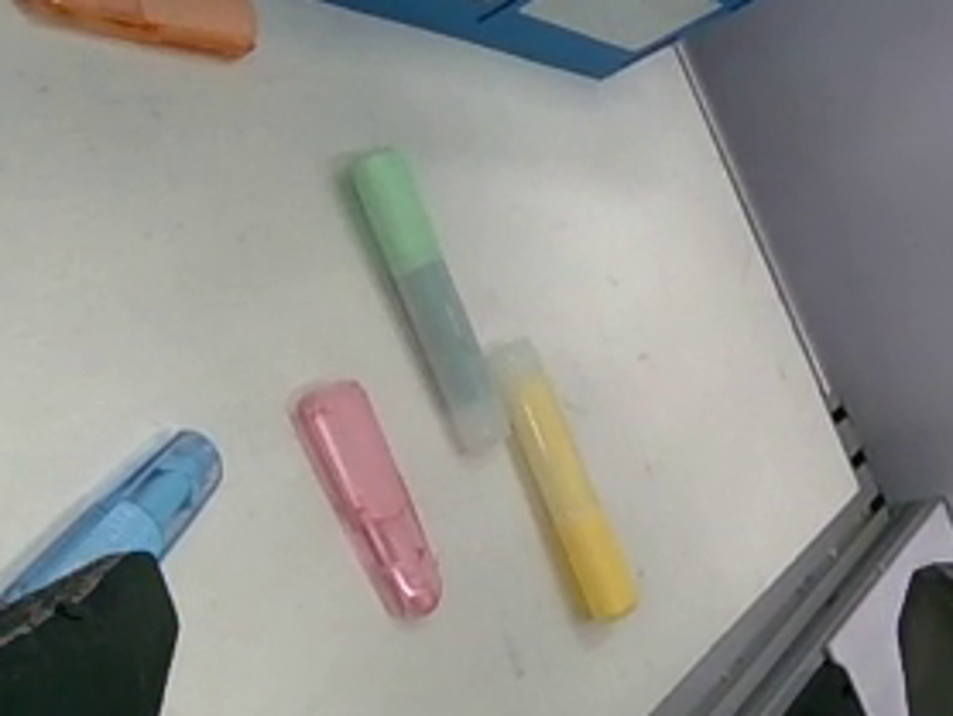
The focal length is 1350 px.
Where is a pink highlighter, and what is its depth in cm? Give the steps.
Location: (341, 426)
Edge pixels: (320, 385), (422, 613)
Apparent size = √((422 − 320)² + (613 − 385)²) = 250 px
True size ≈ 8.6 cm
Depth = focal length × true size ÷ apparent size = 1350 × 8.6 ÷ 250 = 46.4 cm
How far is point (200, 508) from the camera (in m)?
0.404
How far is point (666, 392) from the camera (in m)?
0.632
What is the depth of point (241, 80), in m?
0.471
